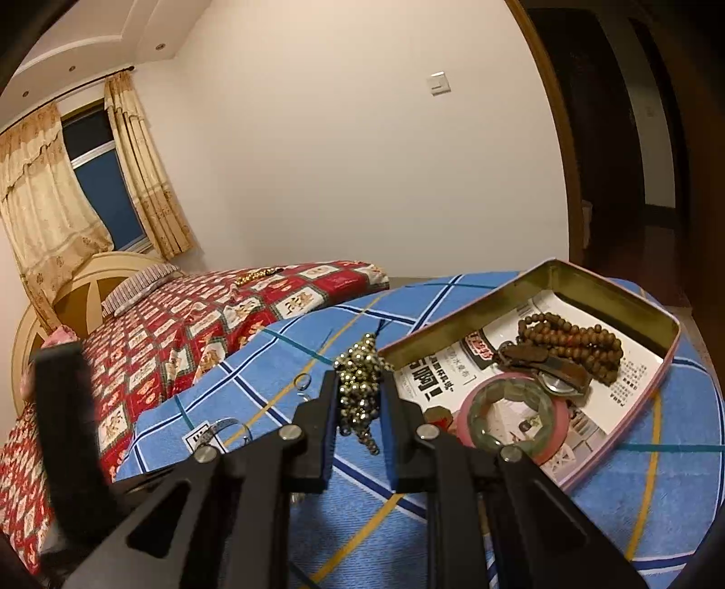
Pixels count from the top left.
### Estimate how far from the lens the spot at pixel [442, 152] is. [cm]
103.3 centimeters

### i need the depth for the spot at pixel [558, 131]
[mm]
686 millimeters

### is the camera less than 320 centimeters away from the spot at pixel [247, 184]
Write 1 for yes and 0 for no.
1

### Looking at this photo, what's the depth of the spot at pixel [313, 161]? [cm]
140.9 centimeters

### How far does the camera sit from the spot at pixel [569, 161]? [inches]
28.8 inches

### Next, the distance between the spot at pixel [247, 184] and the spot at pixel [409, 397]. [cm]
206.0 centimeters

